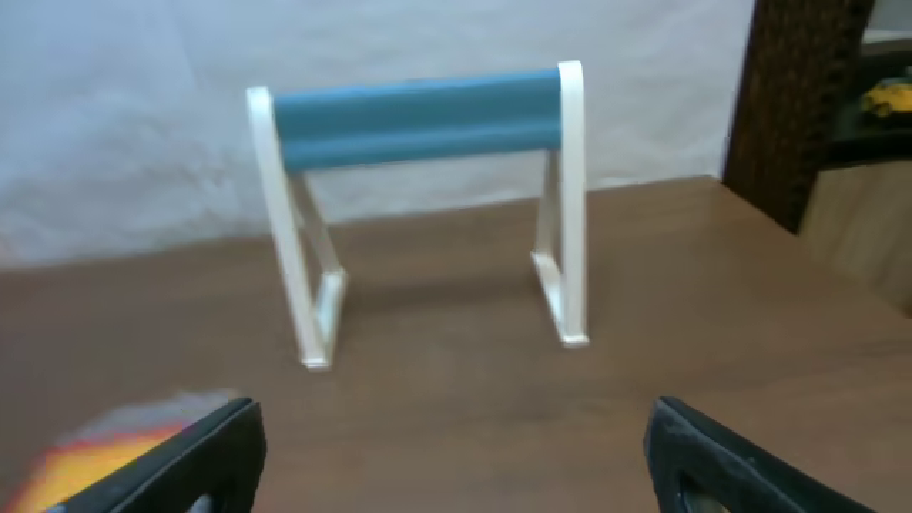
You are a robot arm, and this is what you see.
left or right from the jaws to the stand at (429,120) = left
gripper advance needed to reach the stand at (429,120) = 14 inches
